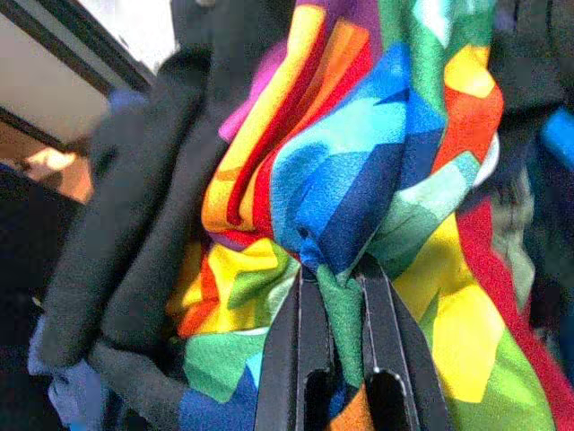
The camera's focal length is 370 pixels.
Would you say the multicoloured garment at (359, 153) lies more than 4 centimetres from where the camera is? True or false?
True
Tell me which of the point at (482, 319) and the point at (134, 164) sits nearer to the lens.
The point at (482, 319)
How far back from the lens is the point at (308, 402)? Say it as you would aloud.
Seven centimetres
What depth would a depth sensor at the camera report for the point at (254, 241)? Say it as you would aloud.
Twelve centimetres
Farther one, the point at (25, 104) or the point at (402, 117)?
The point at (25, 104)
